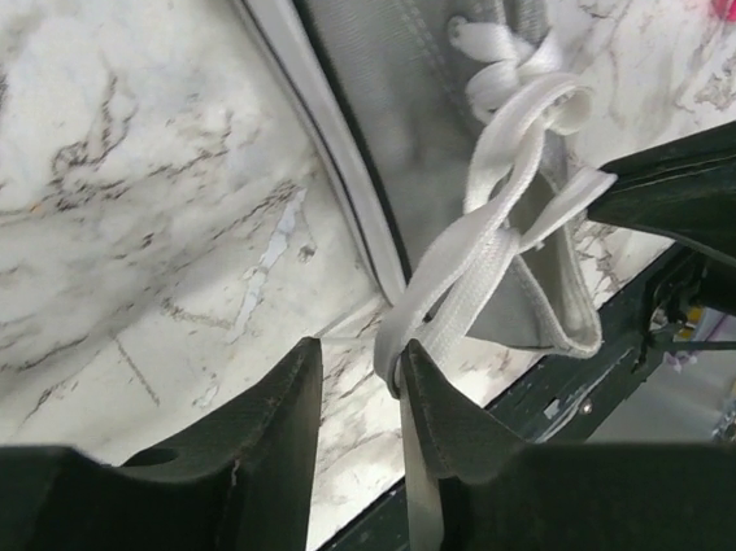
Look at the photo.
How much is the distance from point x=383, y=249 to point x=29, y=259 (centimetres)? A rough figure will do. ~10 centimetres
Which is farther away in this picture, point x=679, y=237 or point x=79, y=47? point x=679, y=237
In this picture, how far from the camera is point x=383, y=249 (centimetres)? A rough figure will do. ~19 centimetres
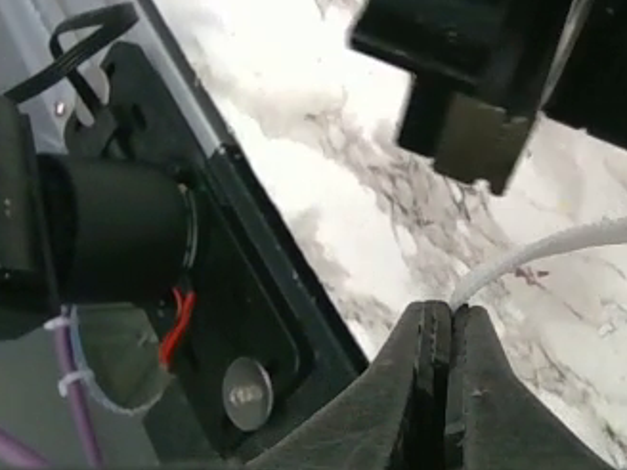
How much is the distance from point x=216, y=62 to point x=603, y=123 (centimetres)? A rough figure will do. ~32 centimetres
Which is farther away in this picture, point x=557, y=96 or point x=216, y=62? point x=216, y=62
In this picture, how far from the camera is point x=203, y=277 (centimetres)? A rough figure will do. ~38 centimetres
